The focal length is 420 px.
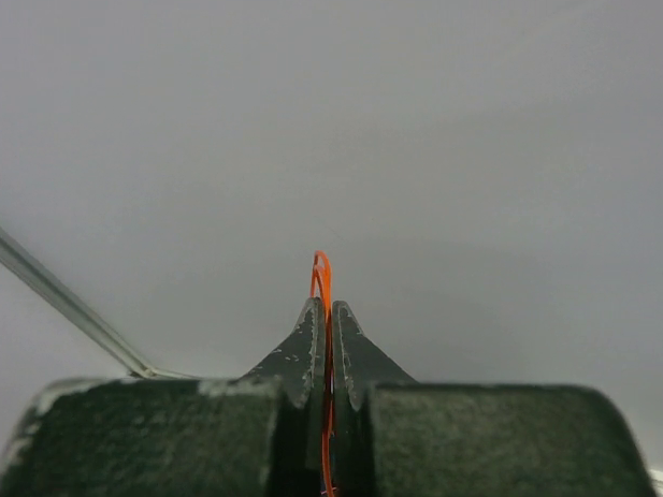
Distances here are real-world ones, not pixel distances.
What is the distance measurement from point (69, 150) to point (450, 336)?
43.8 cm

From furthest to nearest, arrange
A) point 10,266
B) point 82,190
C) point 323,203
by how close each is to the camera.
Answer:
1. point 10,266
2. point 82,190
3. point 323,203

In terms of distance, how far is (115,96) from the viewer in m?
0.341

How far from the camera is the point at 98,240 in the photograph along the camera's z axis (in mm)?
535

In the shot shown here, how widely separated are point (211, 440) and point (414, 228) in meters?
0.326

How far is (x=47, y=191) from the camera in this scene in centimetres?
48.4

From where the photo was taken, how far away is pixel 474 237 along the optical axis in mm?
334

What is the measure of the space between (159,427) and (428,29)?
0.245 metres

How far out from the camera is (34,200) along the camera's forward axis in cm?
50.8

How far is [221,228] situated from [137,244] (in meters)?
0.149

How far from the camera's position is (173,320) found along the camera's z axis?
66.0 cm

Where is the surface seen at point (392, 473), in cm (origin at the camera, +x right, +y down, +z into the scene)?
(0.4, 1.6, 3.0)

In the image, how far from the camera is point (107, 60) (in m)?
0.316

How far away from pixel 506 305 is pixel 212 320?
0.412 m

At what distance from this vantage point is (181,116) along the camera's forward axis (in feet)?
1.098

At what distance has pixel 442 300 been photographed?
1.352 ft

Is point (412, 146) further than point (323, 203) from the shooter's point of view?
No

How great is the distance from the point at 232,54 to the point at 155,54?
0.063 metres

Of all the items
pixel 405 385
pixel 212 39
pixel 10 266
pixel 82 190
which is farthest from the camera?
pixel 10 266

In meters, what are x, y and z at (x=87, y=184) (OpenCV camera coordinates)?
(-0.261, -0.069, 0.449)

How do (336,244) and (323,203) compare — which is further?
(336,244)

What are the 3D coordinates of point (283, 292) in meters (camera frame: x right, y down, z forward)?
(-0.057, 0.052, 0.495)

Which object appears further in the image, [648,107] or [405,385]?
[648,107]
